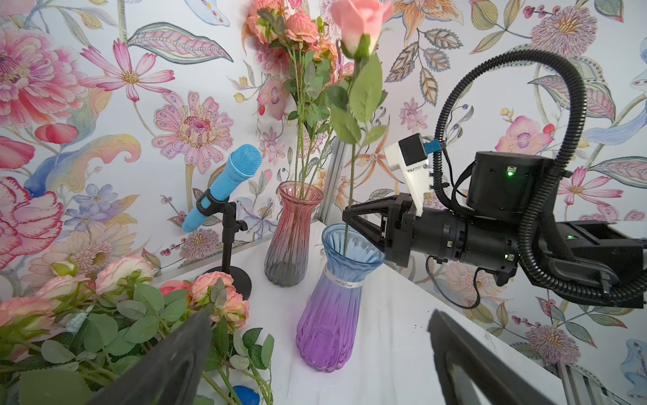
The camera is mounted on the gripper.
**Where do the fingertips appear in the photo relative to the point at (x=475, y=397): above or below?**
above

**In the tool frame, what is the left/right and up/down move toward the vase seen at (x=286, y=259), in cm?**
8 left, 26 down

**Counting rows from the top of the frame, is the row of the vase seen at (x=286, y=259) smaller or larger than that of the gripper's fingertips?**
smaller

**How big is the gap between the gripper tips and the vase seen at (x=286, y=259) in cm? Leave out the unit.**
43

